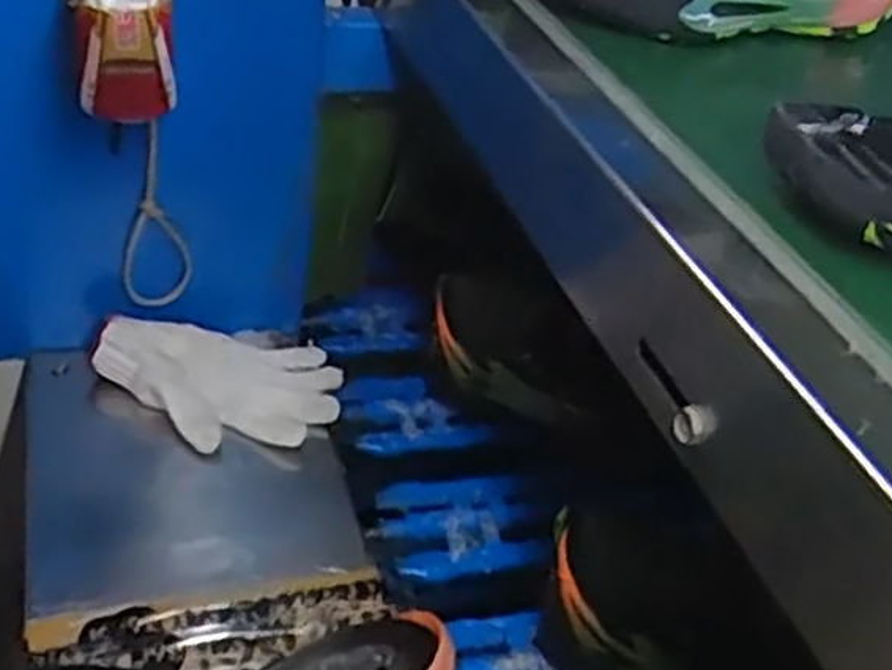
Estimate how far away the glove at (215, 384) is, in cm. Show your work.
Endpoints: (94, 370), (339, 414)
True size: about 20.9 cm
Size in pixels = sqrt((339 - 94)^2 + (414 - 370)^2) = 249 px
Focal length: about 1020 px
Depth = focal length * true size / size in pixels = 1020 * 20.9 / 249 = 85.6 cm
